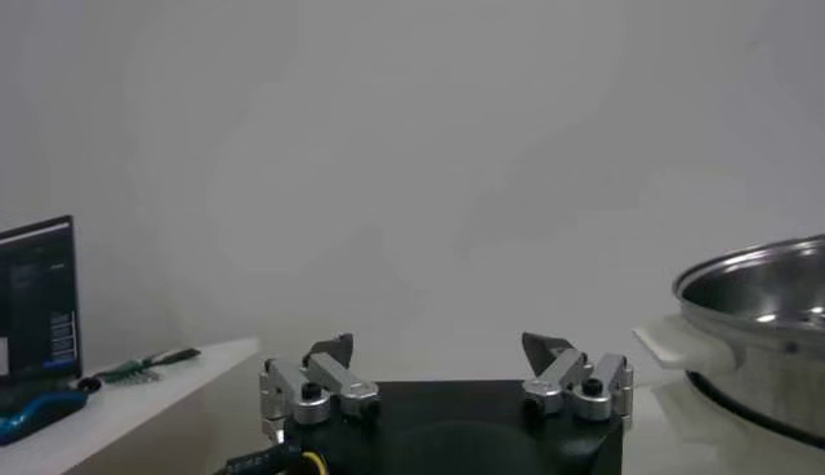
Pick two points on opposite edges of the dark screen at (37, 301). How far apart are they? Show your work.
Actual size ~ 23.8 cm
Edges: (32, 223), (43, 377)
Size in the image = sqrt((43 - 32)**2 + (377 - 223)**2) = 154 px
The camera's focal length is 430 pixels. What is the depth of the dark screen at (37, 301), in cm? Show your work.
Distance = focal length * actual size / size in the image = 430 * 23.8 / 154 = 66.5 cm
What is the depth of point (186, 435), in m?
0.806
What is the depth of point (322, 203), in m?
0.716
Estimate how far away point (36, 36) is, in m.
0.788
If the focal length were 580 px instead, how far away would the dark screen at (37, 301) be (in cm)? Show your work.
Distance = focal length * actual size / size in the image = 580 * 23.8 / 154 = 89.6 cm
